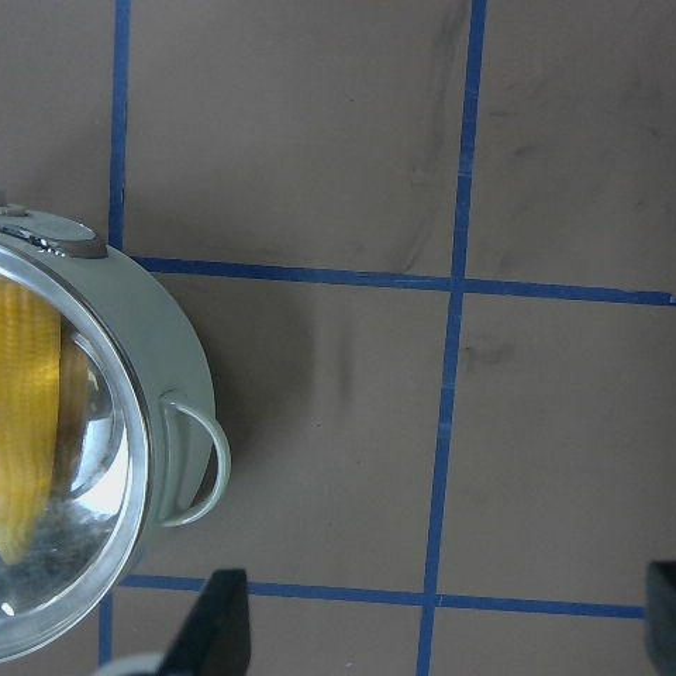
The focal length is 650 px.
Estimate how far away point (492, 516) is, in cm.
48.3
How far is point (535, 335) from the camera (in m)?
0.467
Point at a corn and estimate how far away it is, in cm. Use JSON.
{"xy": [13, 330], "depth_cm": 37.2}
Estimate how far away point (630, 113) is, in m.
0.447
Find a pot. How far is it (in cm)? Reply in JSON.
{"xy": [82, 437], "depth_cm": 40.6}
